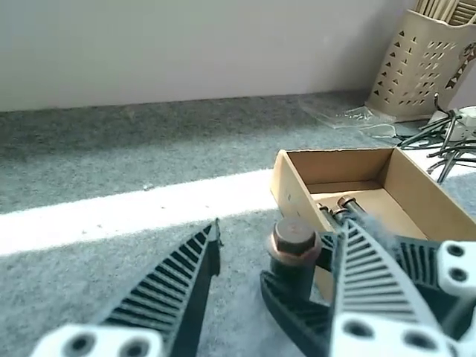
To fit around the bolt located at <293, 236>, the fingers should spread 16 mm.
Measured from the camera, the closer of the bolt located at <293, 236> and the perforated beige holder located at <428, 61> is the bolt.
